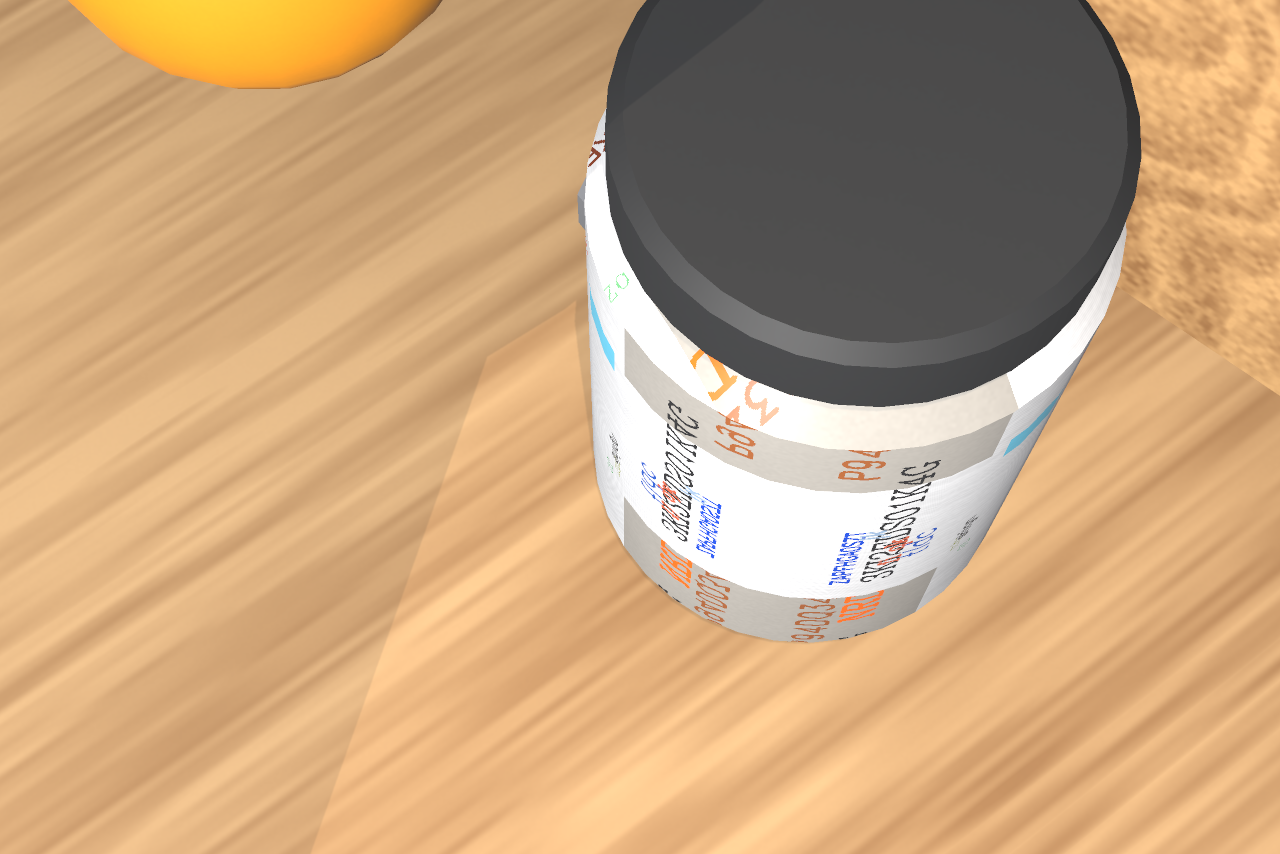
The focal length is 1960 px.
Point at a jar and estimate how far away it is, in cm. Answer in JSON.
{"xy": [842, 288], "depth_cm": 21.0}
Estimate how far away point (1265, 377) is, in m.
0.322
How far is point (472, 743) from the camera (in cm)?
30.1
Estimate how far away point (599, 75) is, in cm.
34.5
